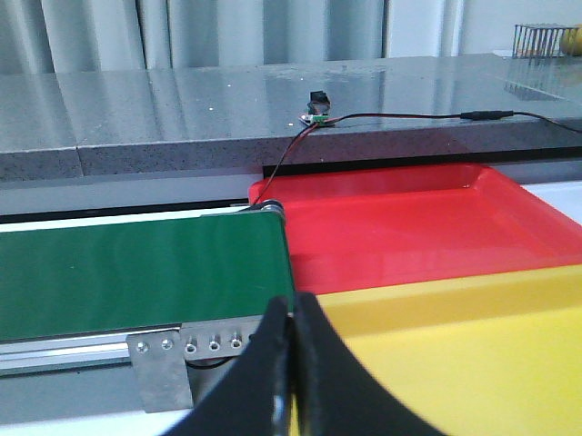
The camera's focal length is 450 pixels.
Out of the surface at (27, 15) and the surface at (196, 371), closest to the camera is the surface at (196, 371).
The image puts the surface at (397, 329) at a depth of 0.368 m.
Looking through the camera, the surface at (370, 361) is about 0.343 m away.
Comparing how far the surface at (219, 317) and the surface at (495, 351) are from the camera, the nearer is the surface at (219, 317).
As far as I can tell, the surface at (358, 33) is 1.185 m from the camera.
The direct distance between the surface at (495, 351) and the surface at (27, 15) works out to 1.164 m.
